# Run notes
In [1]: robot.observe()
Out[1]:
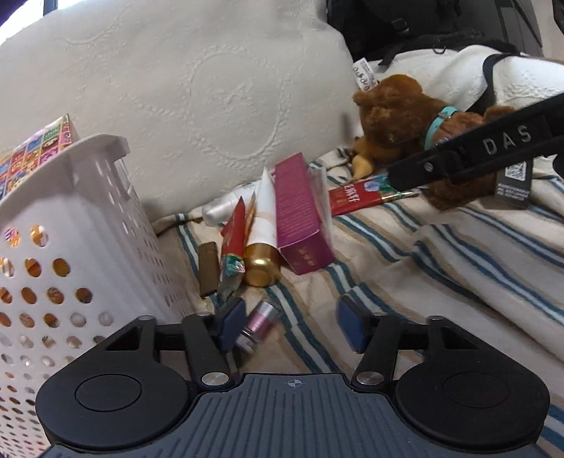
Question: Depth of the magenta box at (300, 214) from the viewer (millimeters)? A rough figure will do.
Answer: about 241 millimeters

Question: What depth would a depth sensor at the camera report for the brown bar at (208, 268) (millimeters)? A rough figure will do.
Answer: about 261 millimeters

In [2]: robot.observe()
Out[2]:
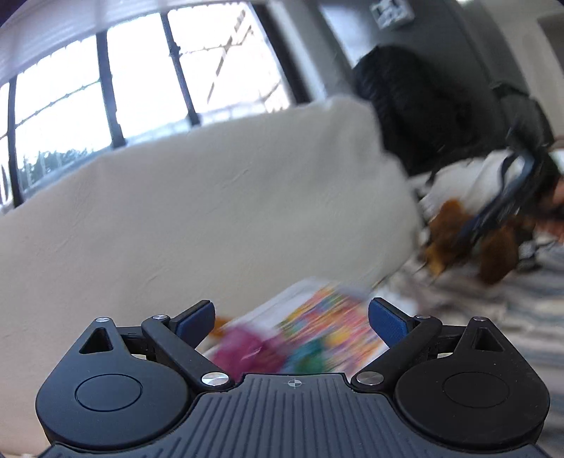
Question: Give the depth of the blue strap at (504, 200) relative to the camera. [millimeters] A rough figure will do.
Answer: about 241 millimeters

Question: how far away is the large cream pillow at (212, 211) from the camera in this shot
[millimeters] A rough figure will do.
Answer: about 467 millimeters

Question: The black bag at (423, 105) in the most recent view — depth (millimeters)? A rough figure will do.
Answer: about 610 millimeters

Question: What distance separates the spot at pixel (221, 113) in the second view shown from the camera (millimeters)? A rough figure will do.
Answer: about 1009 millimeters

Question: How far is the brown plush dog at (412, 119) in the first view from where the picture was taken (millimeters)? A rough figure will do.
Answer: about 262 millimeters

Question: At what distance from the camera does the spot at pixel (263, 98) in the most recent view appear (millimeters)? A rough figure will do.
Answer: about 1095 millimeters

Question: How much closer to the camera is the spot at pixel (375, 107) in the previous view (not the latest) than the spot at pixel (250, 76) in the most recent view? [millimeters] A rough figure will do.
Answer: 775 millimeters

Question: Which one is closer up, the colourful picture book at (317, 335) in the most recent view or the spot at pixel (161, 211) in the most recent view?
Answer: the colourful picture book at (317, 335) in the most recent view

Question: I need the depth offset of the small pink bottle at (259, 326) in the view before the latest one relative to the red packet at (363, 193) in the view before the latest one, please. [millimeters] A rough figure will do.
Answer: about -126 millimeters

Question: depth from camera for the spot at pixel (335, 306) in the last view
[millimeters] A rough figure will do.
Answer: about 286 millimeters

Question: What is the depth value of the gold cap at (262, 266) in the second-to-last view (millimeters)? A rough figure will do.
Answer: about 222 millimeters

